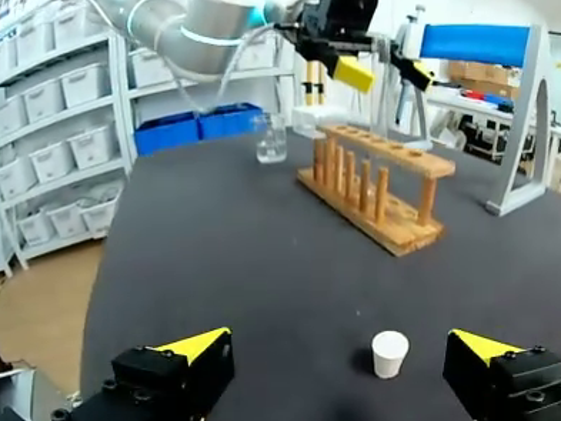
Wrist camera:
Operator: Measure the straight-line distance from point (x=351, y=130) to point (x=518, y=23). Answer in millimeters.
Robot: 5279 millimeters
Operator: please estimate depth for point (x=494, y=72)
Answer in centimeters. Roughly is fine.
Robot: 272 centimeters
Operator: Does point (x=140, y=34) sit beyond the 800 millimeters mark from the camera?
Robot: No
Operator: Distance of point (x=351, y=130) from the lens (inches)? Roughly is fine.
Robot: 15 inches
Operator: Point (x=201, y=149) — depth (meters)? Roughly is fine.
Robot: 0.74 meters
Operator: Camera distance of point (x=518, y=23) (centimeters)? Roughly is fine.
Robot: 297 centimeters
